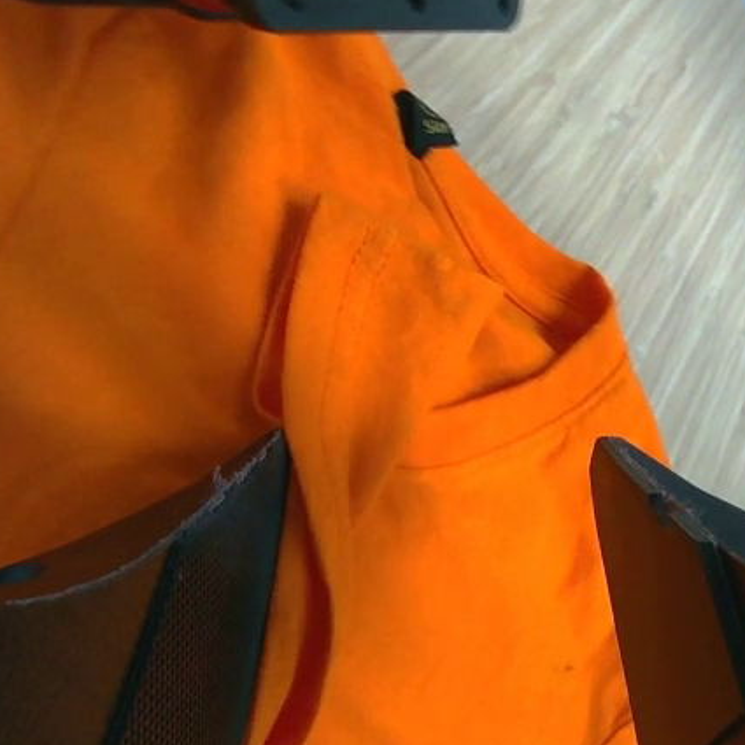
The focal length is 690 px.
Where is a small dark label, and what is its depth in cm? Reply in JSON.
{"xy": [428, 132], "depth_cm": 17.7}
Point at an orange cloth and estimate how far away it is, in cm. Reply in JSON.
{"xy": [177, 244], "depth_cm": 13.6}
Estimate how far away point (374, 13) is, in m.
0.078
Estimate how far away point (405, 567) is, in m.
0.173
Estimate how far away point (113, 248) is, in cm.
12.9
